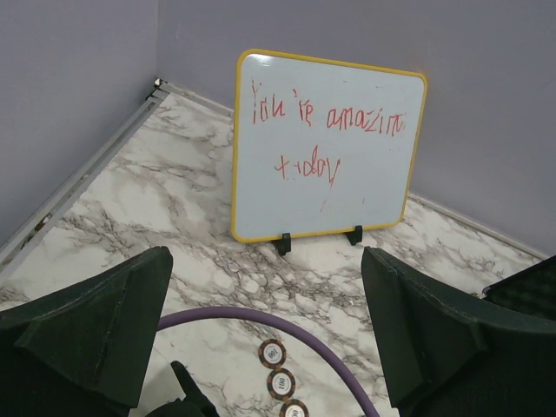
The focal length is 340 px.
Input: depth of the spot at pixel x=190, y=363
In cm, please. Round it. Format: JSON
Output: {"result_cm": 43}
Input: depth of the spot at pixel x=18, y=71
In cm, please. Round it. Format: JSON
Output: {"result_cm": 37}
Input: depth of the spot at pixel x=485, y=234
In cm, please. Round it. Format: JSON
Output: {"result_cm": 79}
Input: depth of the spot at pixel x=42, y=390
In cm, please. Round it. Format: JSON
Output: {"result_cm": 7}
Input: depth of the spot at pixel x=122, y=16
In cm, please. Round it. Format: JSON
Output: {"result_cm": 52}
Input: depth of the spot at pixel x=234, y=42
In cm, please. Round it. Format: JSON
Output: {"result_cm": 64}
